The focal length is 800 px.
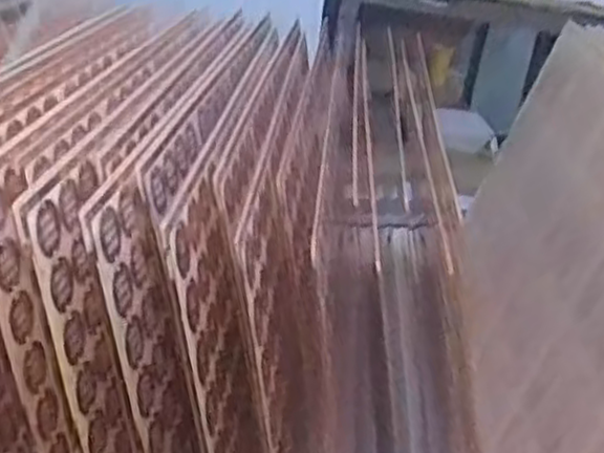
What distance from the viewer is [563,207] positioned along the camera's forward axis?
66.0cm

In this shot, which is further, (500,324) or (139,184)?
(500,324)

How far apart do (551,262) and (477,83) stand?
2.036 meters

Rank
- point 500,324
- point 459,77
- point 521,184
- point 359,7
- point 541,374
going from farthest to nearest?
point 459,77 → point 359,7 → point 521,184 → point 500,324 → point 541,374

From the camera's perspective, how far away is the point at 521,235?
721mm

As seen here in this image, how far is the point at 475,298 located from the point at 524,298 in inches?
3.81

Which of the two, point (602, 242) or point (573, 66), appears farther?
point (573, 66)

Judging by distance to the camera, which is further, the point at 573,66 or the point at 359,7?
the point at 359,7

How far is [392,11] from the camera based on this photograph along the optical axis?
1.440 m

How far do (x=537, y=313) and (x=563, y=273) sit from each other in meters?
0.041

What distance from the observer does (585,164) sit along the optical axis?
0.647 meters

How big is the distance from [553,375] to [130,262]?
0.337 m

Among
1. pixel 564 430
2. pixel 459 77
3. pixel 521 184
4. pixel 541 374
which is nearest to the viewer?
pixel 564 430

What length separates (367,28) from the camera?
1.443 meters

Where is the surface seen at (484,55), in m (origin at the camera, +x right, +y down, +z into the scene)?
(0.589, -0.552, 2.537)

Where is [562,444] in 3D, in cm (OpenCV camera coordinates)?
(17.6, 14.7, 54.2)

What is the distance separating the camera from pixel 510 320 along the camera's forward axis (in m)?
0.682

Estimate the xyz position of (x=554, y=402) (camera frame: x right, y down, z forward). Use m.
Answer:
(0.181, 0.126, 0.575)

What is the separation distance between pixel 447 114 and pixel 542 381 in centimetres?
222.5

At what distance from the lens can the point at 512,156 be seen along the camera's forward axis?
32.82 inches

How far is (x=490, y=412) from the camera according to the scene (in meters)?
0.675

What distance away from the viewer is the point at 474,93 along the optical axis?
102.36 inches

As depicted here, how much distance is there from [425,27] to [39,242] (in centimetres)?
240.4
